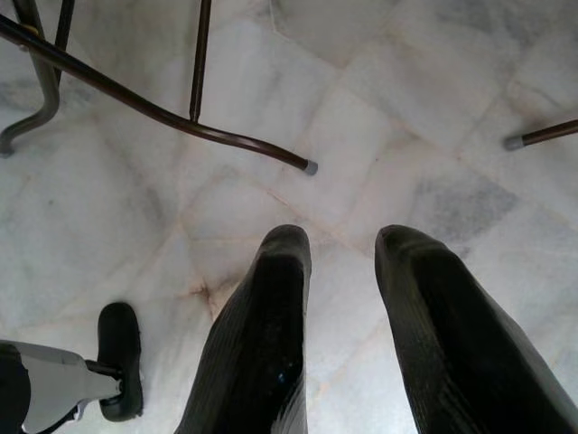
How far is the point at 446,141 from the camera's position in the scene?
2.334 feet

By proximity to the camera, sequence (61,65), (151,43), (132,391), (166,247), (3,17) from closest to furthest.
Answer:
(3,17) → (61,65) → (132,391) → (166,247) → (151,43)

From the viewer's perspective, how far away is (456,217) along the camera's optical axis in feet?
2.23

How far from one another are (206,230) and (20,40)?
39.5 centimetres

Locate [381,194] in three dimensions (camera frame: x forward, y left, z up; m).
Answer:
(0.696, -0.175, 0.040)

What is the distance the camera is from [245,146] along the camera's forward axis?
24.36 inches

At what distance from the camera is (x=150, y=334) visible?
66.5cm

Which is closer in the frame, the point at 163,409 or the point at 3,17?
the point at 3,17

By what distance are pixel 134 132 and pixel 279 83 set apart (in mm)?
319

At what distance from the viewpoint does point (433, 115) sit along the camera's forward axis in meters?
0.72

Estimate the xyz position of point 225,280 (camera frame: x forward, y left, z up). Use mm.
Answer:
(677, 119, -120)

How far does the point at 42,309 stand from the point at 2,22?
1.685 feet

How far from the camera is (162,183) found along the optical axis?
0.72 meters

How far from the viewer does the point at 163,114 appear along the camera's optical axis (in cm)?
56.2

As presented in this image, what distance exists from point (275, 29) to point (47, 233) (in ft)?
2.07

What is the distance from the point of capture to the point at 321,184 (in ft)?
2.31

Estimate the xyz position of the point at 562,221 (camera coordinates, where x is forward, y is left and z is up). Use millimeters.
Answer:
(668, -501, -10)

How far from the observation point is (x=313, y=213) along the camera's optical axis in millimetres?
695

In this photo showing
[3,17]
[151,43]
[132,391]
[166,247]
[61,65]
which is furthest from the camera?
[151,43]

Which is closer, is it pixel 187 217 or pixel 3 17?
pixel 3 17

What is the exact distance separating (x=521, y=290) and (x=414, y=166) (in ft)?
0.95

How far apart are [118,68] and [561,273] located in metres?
0.98
